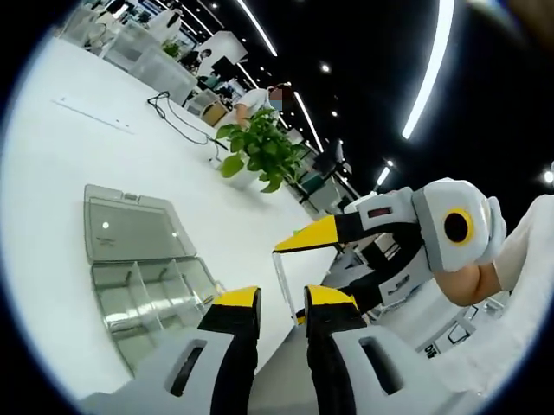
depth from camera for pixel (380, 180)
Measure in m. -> 4.571 m
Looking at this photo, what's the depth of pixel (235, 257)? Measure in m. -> 0.383 m
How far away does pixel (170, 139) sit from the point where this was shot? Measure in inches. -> 19.4 in
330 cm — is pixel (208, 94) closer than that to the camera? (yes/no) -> Yes
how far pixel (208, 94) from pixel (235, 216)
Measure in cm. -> 258.6 cm
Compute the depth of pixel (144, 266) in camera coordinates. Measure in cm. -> 15.8 cm
